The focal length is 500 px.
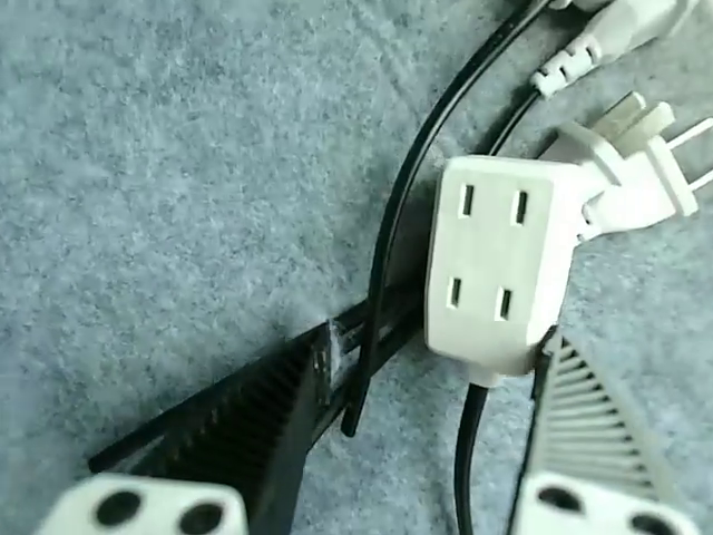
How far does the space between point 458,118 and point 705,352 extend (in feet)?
0.31

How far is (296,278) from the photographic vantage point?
5.39 inches

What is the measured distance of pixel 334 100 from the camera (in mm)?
131

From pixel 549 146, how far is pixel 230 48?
0.09 m

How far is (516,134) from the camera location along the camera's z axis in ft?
0.43

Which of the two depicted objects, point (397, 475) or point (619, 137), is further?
point (397, 475)

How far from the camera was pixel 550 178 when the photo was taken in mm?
97

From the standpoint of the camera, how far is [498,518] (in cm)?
14.6

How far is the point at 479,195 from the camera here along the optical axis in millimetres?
105

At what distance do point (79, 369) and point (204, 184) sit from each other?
0.06 metres

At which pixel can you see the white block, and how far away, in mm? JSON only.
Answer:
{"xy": [501, 262], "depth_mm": 104}

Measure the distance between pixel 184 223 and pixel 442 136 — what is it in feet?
0.24

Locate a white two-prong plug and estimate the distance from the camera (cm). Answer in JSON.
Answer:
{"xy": [641, 167], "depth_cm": 11.5}

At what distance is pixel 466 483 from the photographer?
14.0cm

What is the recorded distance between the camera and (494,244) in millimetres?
105

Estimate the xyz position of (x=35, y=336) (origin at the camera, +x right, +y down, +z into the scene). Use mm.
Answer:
(-88, 19, 139)

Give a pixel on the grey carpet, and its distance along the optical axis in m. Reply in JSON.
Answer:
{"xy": [168, 167], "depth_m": 0.134}

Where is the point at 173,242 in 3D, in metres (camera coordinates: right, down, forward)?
(-0.049, -0.007, 0.136)

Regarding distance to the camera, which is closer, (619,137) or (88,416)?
(619,137)

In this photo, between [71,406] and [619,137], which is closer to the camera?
[619,137]
